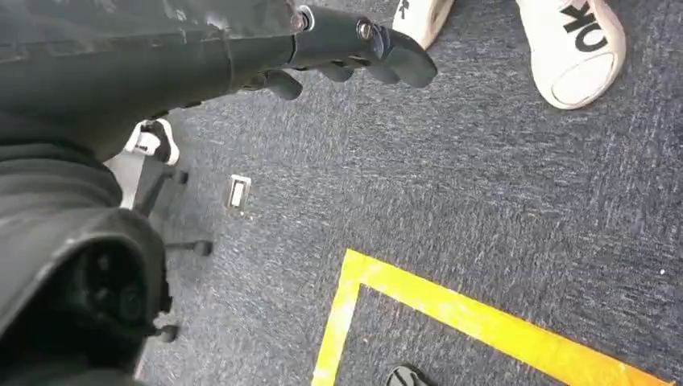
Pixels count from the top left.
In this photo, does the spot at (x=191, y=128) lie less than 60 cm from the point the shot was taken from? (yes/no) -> No.
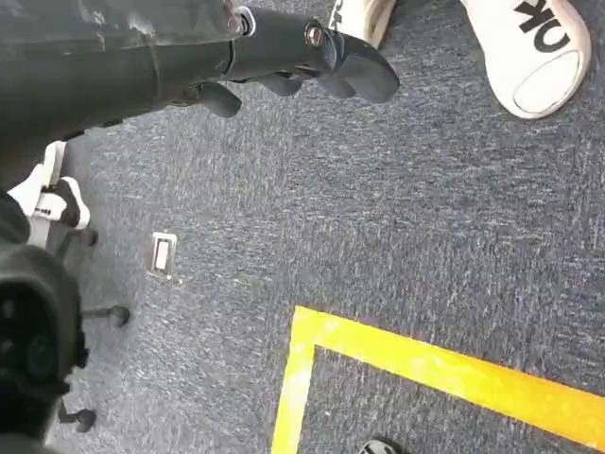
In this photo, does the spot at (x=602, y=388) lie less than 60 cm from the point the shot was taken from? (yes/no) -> Yes.
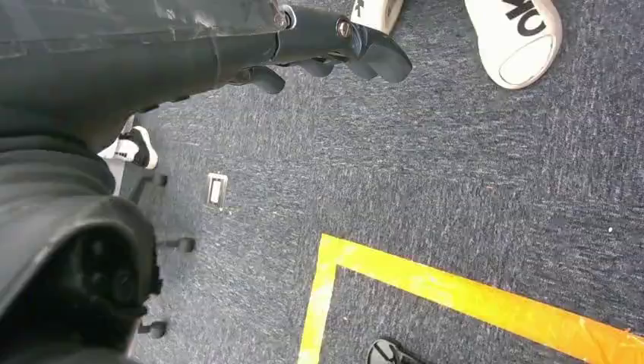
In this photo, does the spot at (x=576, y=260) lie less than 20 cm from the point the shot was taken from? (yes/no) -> No.
